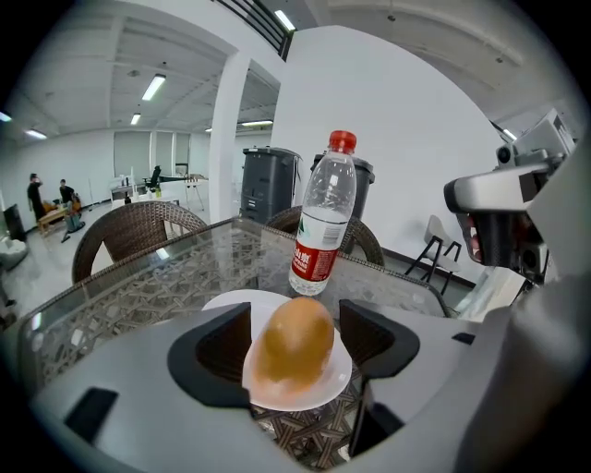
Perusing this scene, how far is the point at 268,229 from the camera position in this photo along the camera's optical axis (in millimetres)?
394

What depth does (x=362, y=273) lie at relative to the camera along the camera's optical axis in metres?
0.286

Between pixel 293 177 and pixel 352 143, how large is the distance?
1.474 m

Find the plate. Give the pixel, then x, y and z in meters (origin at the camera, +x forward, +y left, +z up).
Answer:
(270, 303), at (0.174, 0.035, -0.091)

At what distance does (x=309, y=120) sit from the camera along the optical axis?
163.9 centimetres

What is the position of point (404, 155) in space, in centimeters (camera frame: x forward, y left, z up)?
(132.7, -133.9, 99.2)

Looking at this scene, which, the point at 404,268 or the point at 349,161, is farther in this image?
the point at 404,268

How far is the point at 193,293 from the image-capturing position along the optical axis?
0.591ft

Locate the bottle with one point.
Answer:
[320, 230]

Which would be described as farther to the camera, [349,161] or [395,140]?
[395,140]

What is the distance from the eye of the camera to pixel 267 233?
1.262 feet

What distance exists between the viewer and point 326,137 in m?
1.641

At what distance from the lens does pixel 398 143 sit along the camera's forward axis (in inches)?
51.49

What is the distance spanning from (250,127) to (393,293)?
5.795 m

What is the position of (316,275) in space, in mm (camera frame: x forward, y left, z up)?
(185, -27, -55)

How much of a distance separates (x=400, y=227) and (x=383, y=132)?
4.144 feet

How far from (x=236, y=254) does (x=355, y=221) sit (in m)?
0.553

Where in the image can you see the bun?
[295, 341]

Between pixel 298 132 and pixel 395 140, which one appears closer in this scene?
pixel 395 140

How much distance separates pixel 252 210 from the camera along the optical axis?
153.1cm
